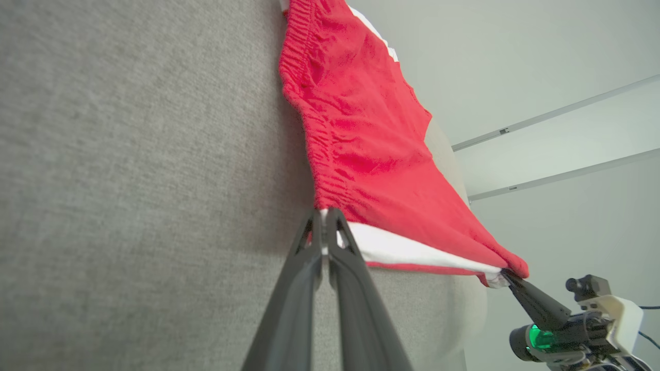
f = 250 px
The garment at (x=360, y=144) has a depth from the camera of 18.3 cm.
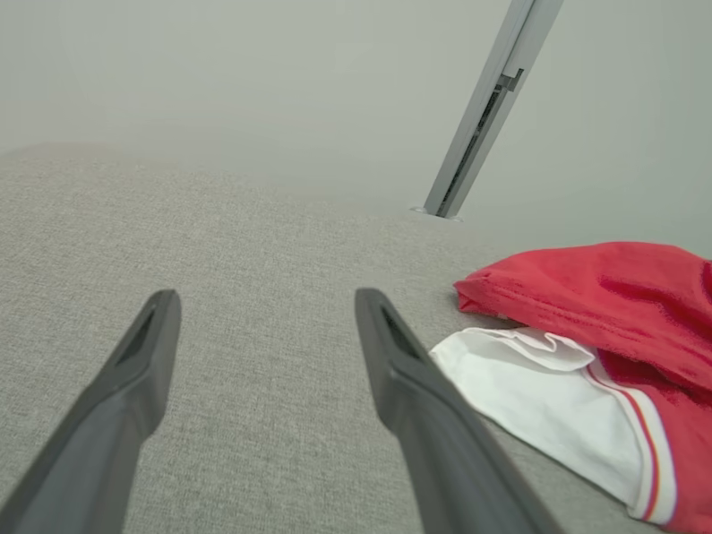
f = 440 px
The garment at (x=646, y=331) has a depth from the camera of 29.5 cm.
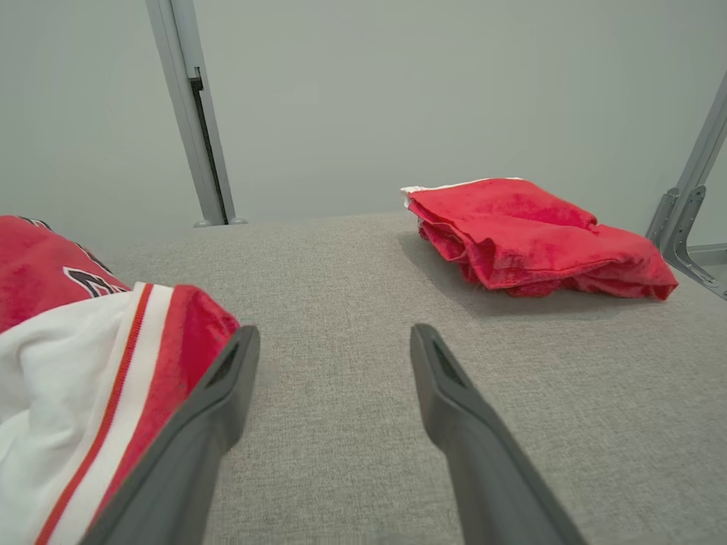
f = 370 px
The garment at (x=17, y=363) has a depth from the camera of 12.6 cm.
